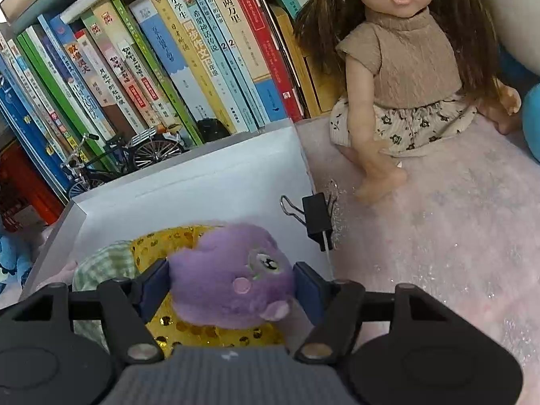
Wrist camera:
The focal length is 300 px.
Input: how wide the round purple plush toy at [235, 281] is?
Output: Approximately 5 centimeters.
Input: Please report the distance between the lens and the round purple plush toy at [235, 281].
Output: Approximately 12 centimeters.
